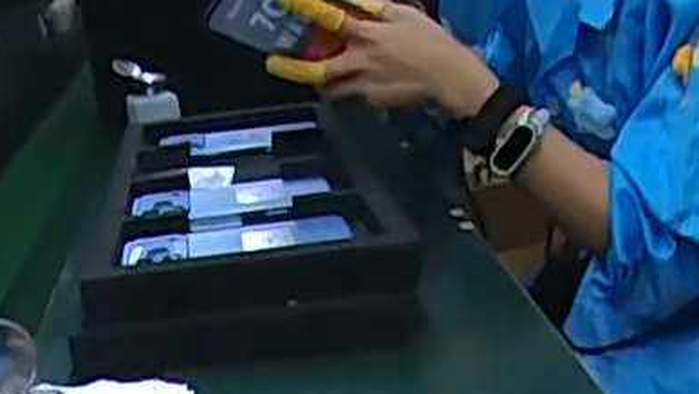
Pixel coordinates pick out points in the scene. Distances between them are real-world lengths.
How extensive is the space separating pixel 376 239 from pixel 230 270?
94 millimetres

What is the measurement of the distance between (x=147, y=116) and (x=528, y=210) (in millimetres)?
469

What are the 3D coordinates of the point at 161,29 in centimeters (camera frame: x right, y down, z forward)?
(-25.1, -22.4, 138.6)

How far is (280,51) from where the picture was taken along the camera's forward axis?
0.84 metres

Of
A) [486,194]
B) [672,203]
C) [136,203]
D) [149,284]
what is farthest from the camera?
[486,194]

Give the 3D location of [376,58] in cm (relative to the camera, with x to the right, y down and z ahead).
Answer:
(2.0, -10.8, 83.2)

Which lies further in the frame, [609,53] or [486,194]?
[486,194]

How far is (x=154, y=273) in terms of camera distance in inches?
25.32

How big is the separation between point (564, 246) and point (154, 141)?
398 millimetres

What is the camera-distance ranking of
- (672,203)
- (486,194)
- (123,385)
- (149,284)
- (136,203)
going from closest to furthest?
(123,385) < (149,284) < (672,203) < (136,203) < (486,194)

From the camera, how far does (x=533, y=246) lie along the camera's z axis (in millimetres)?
1347

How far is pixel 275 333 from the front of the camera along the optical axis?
66.1 cm

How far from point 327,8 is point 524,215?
0.55 metres

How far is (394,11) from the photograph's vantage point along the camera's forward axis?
84.4cm

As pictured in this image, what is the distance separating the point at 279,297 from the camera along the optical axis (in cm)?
65.7

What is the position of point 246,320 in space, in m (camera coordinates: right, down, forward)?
(-0.066, 0.079, 0.657)

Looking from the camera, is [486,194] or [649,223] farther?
[486,194]

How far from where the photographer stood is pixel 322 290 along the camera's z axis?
65.9 cm

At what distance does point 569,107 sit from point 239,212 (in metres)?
0.28

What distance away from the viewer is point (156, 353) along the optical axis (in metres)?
0.67

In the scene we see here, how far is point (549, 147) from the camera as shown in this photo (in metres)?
0.80

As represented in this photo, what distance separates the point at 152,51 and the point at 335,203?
72.3cm

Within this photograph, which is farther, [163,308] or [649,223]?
[649,223]
